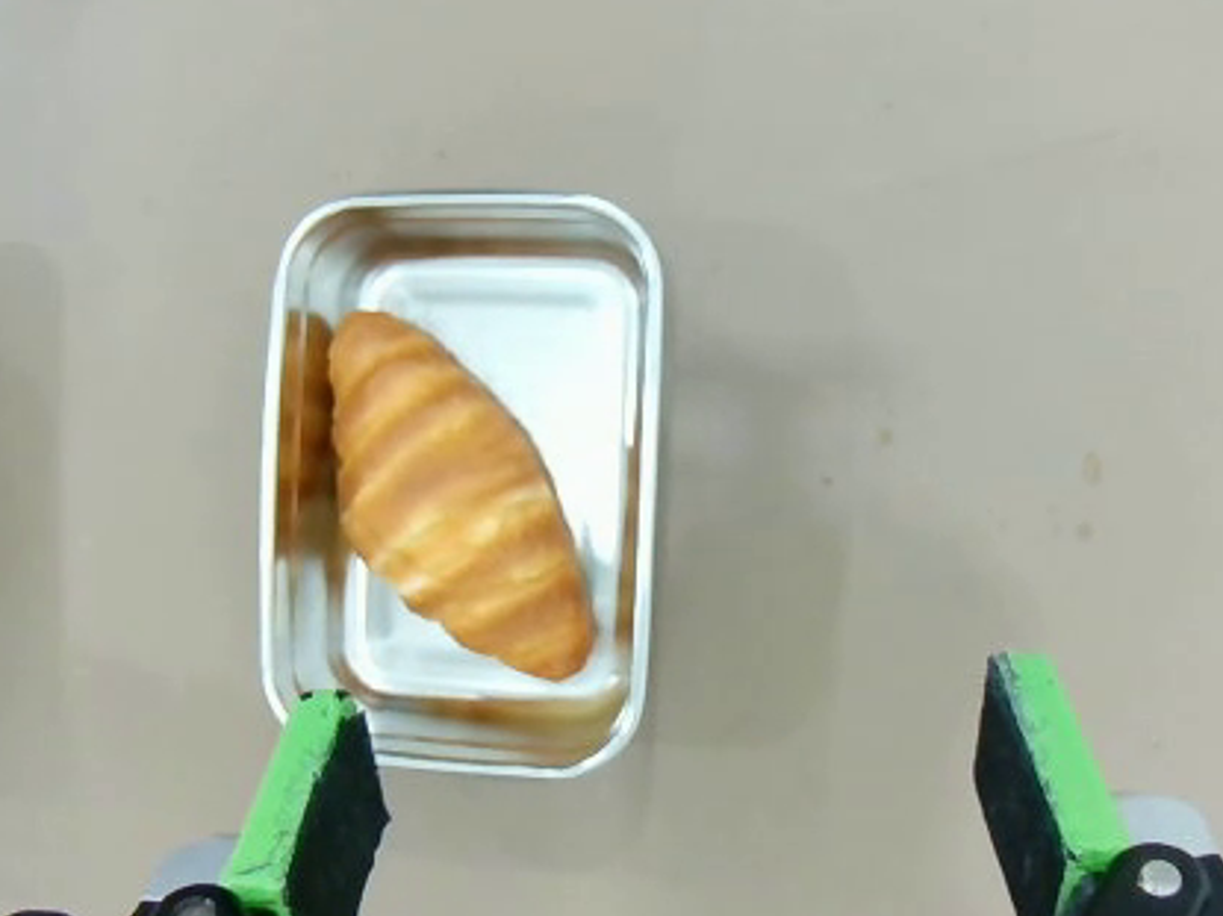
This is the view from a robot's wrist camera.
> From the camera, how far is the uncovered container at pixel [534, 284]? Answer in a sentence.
Relative to the camera, the uncovered container at pixel [534, 284] sits at a depth of 15.1 inches.
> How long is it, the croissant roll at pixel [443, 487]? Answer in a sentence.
The maximum extent of the croissant roll at pixel [443, 487] is roughly 5.1 inches.
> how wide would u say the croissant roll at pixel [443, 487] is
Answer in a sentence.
The breadth of the croissant roll at pixel [443, 487] is about 2.7 inches.
